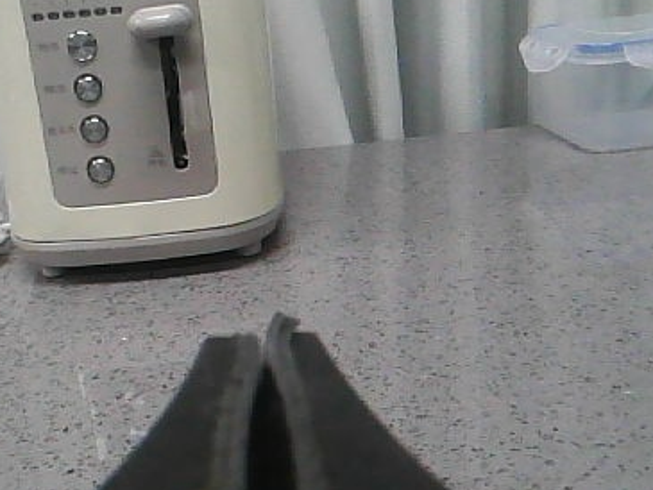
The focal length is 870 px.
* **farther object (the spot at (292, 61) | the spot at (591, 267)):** The spot at (292, 61).
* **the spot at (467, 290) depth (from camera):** 17 in.
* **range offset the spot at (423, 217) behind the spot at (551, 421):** 8 in.
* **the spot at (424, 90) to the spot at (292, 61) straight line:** 5 in.
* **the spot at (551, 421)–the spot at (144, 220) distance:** 9 in.
